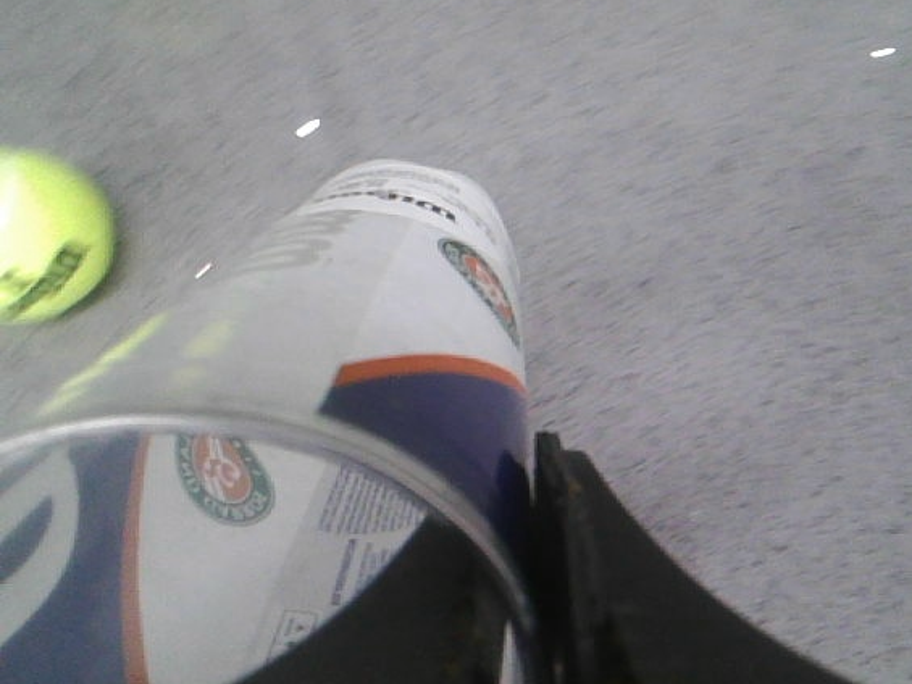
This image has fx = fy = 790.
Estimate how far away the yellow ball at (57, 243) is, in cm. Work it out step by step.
Physical size: about 6.0 cm
Opposite edges: (57, 160), (57, 315)
Size in pixels = 315 - 160 = 155 px
Depth = focal length * physical size / size in pixels = 790 * 6.0 / 155 = 30.6 cm
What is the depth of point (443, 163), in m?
0.37
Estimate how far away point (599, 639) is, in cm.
7.2
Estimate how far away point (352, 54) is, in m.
0.39
